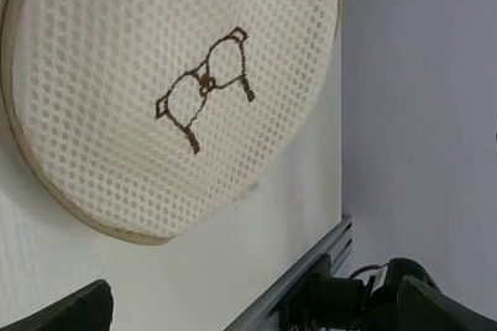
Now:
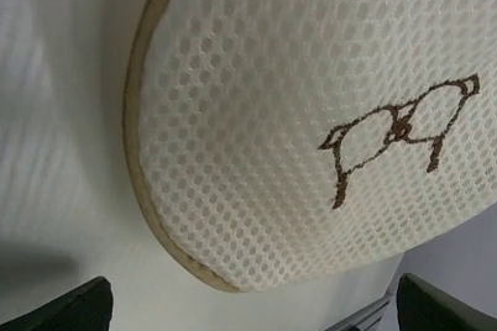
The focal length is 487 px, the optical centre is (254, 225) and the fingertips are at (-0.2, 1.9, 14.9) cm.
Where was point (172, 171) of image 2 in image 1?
[70, 174]
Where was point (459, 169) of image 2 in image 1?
[272, 90]
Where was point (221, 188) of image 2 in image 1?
[110, 172]
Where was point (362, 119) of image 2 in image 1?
[173, 88]
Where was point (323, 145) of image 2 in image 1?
[157, 115]
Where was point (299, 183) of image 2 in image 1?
[159, 147]
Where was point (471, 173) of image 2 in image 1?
[283, 89]
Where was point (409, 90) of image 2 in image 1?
[195, 57]
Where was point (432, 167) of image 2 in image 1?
[251, 97]
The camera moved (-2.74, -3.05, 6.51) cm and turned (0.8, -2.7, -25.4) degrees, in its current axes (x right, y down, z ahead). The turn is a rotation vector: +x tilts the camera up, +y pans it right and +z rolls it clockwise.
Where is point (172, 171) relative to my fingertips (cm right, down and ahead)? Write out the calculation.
Match in image 1: (70, 174)
Lens distortion: small
Without the rotation = (70, 174) rotated by (-0.8, 2.7, 25.4) degrees = (133, 114)
Parallax in y = 114 - 171 = -57 px
Pixels from centre = 114 - 225 = -111 px
Depth = (focal length * move down - pixels from centre * move ahead) / parallax = (487 * (-3.05) - (-111) * 6.51) / (-57) = (-1485.35 - (-722.61)) / (-57) = -762.74 / (-57) = 13.4 cm
Right of the camera = (x - centre x) * depth / focal length = (172 - 254) * 13.4 / 487 = -2.3 cm
Down from the camera = (y - centre y) * depth / focal length = (171 - 225) * 13.4 / 487 = -1.5 cm
From the fingertips = (right, down, depth) - fingertips = (-2.3, -1.5, 13.4) - (-0.2, 1.9, 14.9) = (-2.1, -3.4, -1.5) cm
Between the fingers? no
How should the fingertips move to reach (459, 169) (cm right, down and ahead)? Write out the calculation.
Match in image 1: (272, 90)
Lens distortion: small
Without the rotation = (272, 90) rotated by (-0.8, 2.7, 25.4) degrees = (349, 122)
Parallax in x = 349 - 459 = -110 px
Pixels from centre = 349 - 254 = 95 px
Depth = (focal length * move right - pixels from centre * move ahead) / parallax = (487 * (-2.74) - 95 * 6.51) / (-110) = (-1334.38 - 618.45) / (-110) = -1952.83 / (-110) = 17.8 cm
Right of the camera = (x - centre x) * depth / focal length = (459 - 254) * 17.8 / 487 = 7.5 cm
Down from the camera = (y - centre y) * depth / focal length = (169 - 225) * 17.8 / 487 = -2.0 cm
From the fingertips = (right, down, depth) - fingertips = (7.5, -2.0, 17.8) - (-0.2, 1.9, 14.9) = (7.7, -3.9, 2.9) cm
Between the fingers? no
